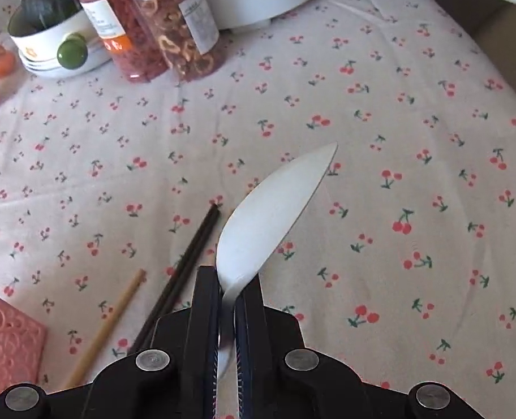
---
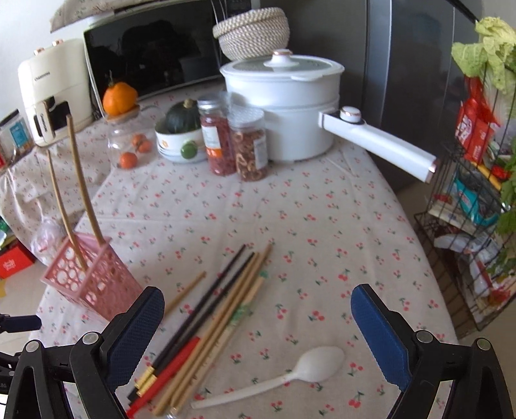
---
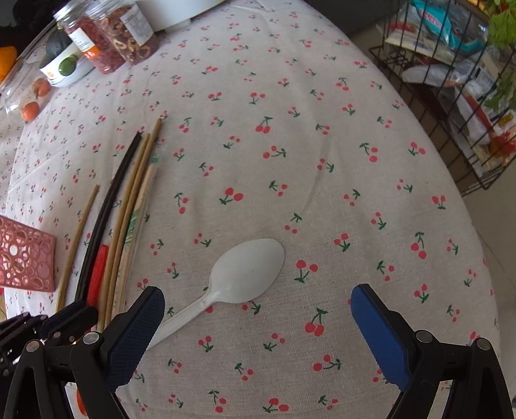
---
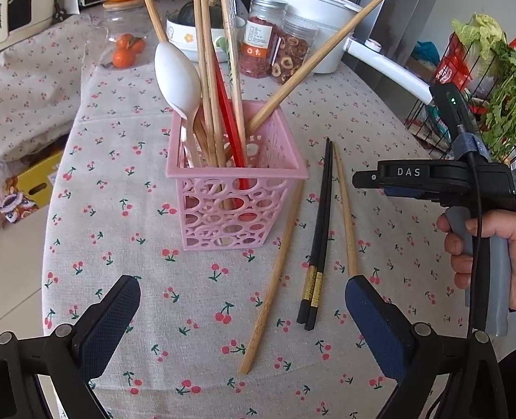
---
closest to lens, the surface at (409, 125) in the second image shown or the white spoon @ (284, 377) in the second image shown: the white spoon @ (284, 377) in the second image shown
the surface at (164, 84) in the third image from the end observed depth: 0.527 m
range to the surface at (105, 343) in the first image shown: 0.255 m
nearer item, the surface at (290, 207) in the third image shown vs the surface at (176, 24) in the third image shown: the surface at (290, 207) in the third image shown
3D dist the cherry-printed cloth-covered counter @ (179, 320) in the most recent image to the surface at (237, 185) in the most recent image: 0.110 m
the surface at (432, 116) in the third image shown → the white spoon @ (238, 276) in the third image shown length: 0.358 m
